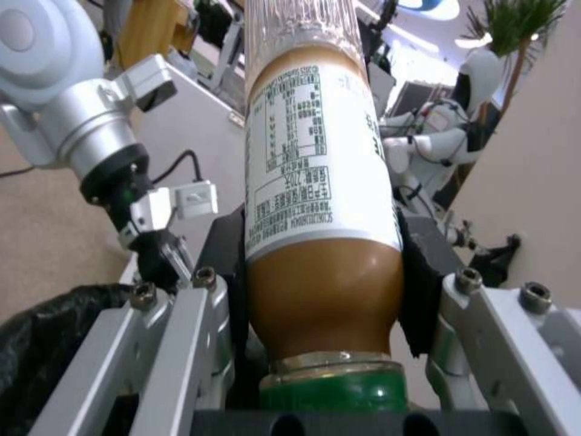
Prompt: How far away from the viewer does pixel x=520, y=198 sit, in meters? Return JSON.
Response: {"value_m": 1.761}

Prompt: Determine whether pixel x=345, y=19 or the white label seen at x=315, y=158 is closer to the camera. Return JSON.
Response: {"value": "white label seen at x=315, y=158"}

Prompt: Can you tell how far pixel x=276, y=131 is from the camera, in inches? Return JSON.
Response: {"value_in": 4.1}

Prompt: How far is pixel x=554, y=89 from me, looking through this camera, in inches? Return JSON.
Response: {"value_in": 69.3}

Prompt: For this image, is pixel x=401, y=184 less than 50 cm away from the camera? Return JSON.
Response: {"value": false}

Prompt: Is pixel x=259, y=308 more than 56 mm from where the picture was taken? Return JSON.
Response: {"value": true}

